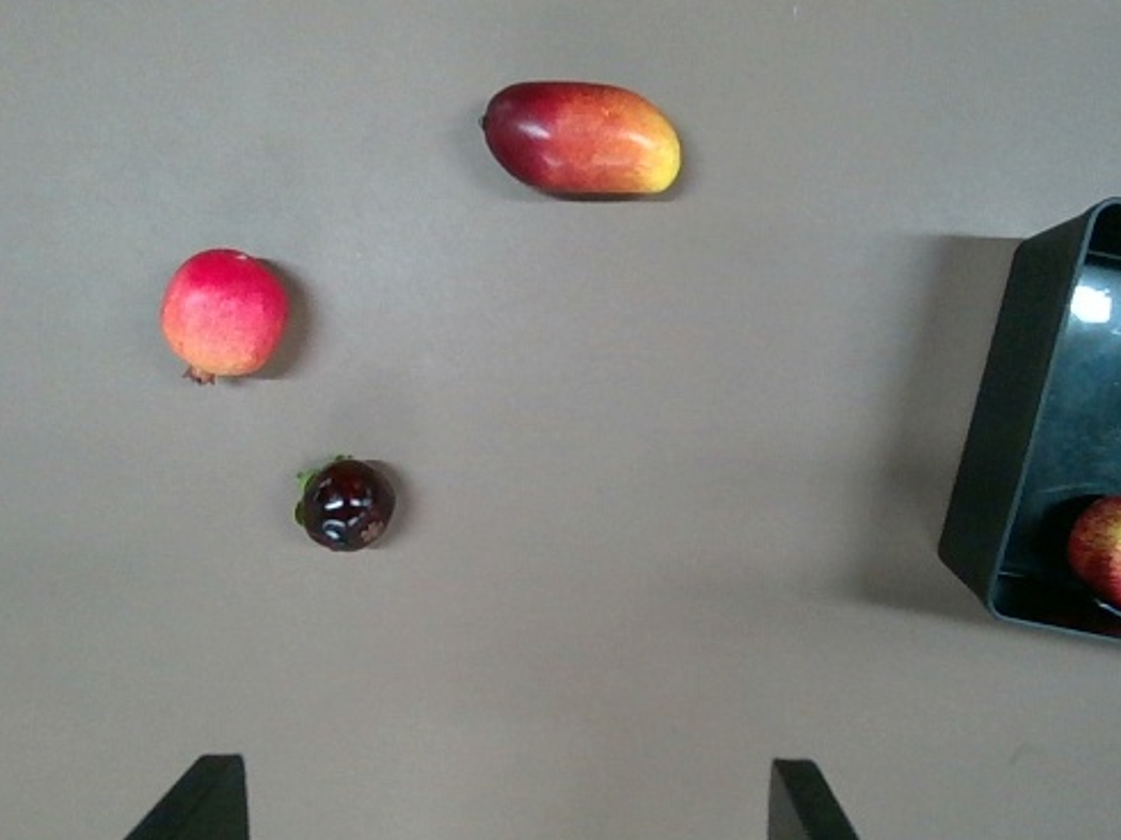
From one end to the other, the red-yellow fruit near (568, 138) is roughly 4.6 inches.
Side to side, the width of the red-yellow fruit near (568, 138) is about 2.5 inches.
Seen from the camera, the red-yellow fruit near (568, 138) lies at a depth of 20.5 inches.
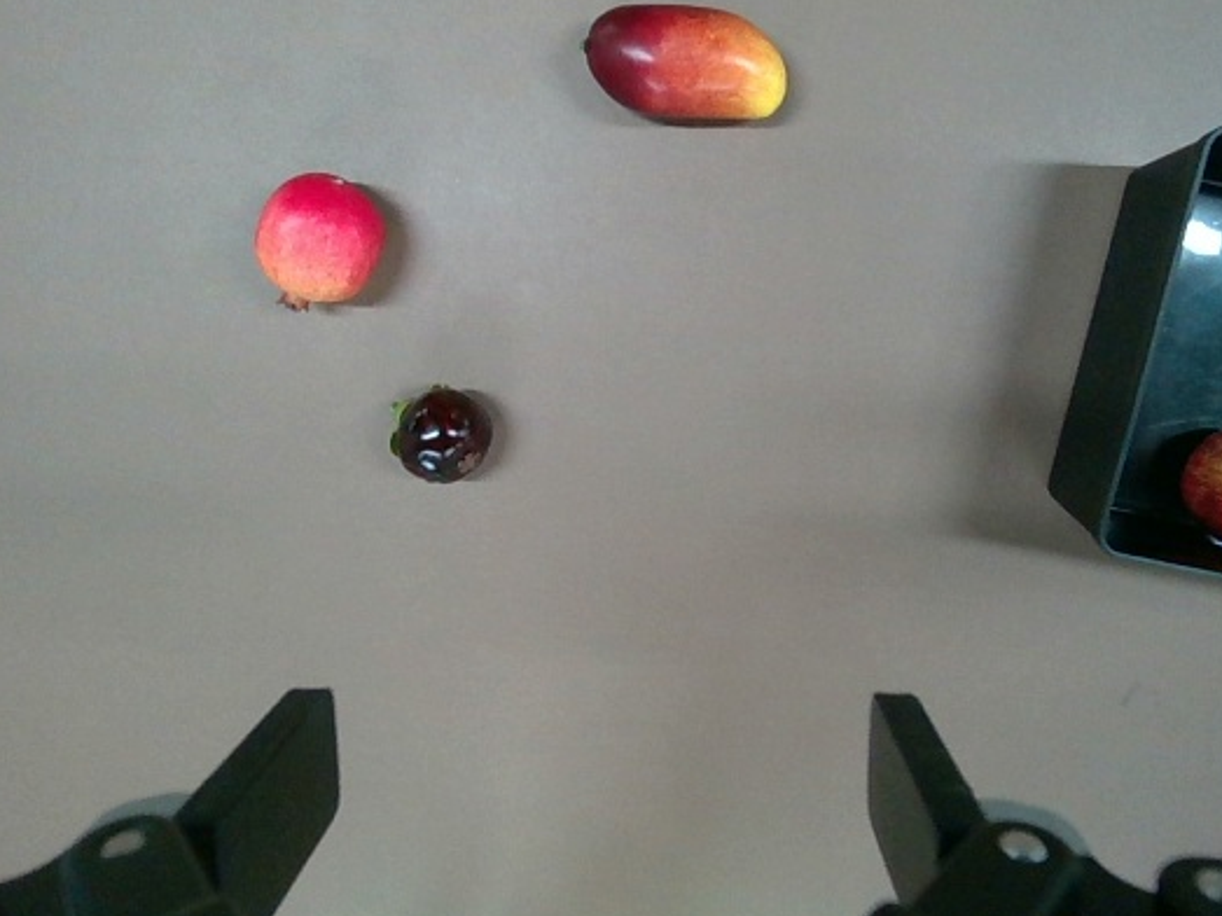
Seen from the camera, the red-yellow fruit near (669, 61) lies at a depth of 20.5 inches.
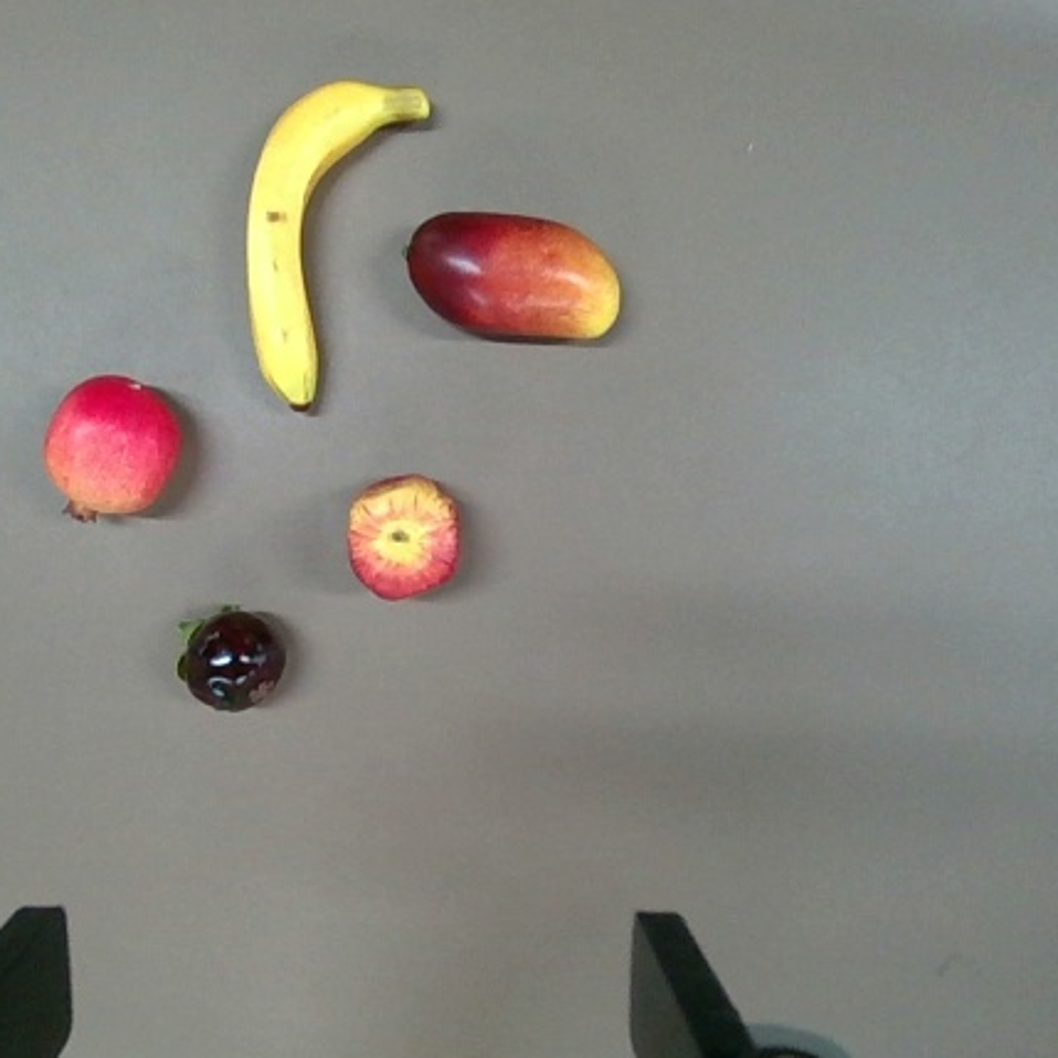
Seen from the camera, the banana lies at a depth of 21.0 inches.
